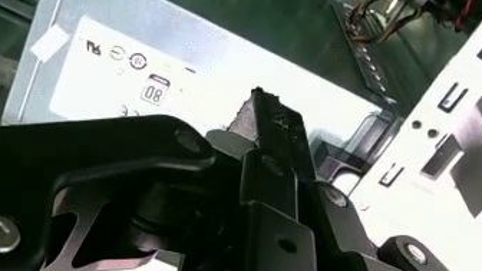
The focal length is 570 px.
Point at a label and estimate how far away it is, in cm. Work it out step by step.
Location: (115, 75)
Opposite edges: (65, 63), (191, 109)
Span in pixels = sqrt((191 - 65)**2 + (109 - 63)**2) = 134 px
Physical span ~ 5.1 cm
Distance = focal length * physical span / span in pixels = 570 * 5.1 / 134 = 21.7 cm
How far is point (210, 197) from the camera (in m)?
0.113
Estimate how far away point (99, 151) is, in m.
0.099
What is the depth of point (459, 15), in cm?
20.1
